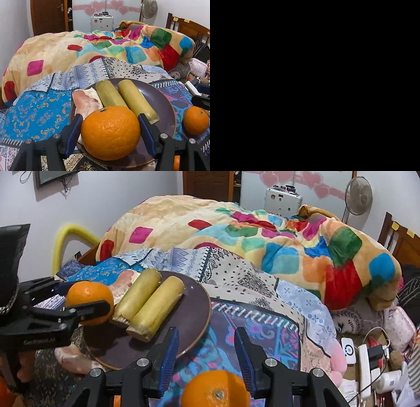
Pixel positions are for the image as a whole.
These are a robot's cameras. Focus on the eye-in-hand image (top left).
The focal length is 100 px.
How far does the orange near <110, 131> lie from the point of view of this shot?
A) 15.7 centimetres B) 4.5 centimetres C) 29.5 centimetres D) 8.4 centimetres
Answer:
D)
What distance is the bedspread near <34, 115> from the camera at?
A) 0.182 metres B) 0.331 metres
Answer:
A)
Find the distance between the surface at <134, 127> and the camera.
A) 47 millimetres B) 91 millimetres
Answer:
B)
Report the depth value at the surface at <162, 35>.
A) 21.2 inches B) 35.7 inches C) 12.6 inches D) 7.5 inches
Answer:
A)
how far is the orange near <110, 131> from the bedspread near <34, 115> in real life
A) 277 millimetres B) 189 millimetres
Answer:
B)
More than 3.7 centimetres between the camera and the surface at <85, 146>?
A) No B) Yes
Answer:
B)
